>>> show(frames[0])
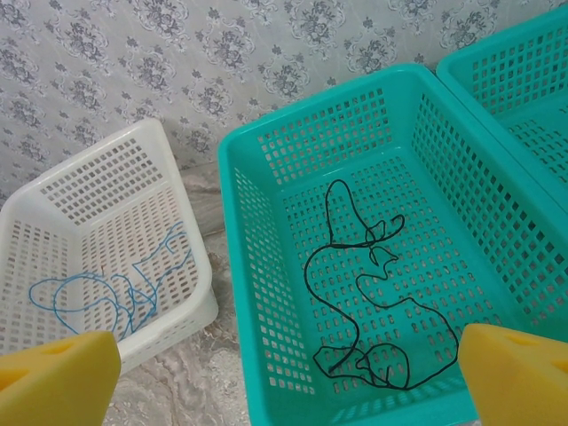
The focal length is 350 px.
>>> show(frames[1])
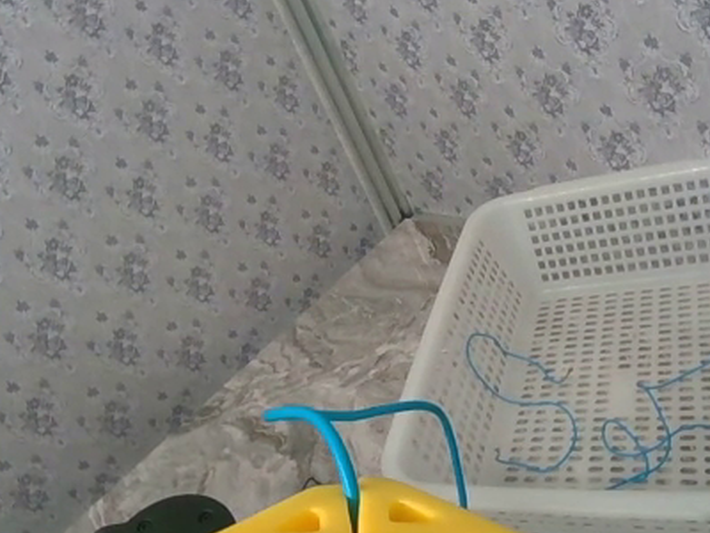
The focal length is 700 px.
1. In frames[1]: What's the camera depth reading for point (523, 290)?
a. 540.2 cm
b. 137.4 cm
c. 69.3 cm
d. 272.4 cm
c.
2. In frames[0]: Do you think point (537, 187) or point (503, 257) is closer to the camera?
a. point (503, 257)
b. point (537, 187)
b.
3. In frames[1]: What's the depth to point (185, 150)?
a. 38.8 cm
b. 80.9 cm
b.
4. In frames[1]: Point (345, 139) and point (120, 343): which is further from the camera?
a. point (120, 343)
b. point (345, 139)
b.
